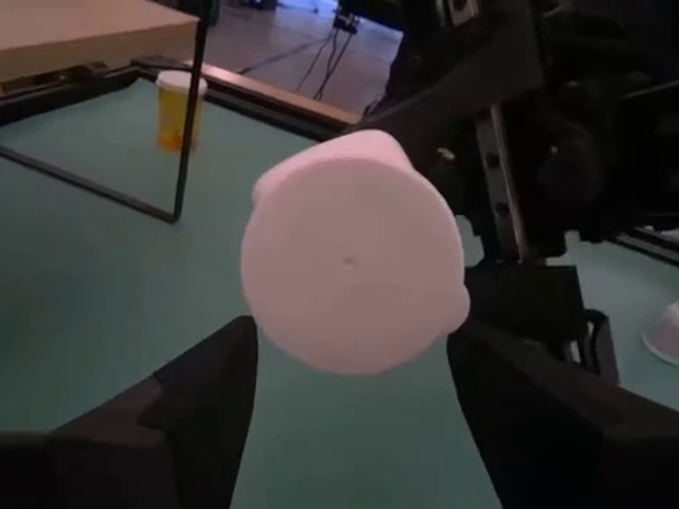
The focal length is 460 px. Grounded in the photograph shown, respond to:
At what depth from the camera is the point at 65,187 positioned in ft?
1.146

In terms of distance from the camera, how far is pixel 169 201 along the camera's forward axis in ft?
1.216

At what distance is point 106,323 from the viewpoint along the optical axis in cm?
25.6

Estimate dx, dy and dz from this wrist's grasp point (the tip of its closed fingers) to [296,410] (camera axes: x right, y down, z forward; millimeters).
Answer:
(-27, 65, 136)

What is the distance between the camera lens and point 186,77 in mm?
428

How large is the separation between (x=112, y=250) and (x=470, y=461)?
0.855 ft

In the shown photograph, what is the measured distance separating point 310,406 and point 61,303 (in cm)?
15.7

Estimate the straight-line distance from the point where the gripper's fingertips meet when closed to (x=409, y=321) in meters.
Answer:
0.032

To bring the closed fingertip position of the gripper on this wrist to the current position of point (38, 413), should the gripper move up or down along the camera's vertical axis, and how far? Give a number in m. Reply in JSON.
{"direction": "down", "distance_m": 0.054}

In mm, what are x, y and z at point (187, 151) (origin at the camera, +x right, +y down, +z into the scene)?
(-111, -75, 328)

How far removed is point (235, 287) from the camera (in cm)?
31.1

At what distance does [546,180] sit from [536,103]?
2.8 centimetres

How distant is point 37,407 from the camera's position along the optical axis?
205mm

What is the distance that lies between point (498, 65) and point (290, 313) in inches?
4.46

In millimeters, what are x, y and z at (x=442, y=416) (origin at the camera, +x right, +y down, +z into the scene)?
(60, 95, 271)

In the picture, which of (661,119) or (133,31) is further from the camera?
(133,31)

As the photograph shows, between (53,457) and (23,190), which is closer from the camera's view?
(53,457)

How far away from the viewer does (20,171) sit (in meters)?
0.350

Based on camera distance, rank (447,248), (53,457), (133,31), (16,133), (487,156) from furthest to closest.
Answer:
(16,133) > (133,31) > (487,156) > (447,248) > (53,457)

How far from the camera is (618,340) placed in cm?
38.6

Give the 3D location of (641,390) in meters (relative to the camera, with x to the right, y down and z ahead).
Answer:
(0.218, 0.099, 0.341)

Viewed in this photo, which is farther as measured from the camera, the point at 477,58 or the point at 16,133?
the point at 16,133

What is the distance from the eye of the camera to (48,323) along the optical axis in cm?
24.4

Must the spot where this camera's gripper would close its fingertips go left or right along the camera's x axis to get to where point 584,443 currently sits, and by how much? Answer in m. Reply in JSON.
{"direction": "right", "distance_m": 0.029}

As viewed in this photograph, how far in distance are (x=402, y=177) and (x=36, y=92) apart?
0.490 meters

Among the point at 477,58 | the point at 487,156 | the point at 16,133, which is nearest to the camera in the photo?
the point at 477,58

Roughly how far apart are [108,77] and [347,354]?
55.4 cm
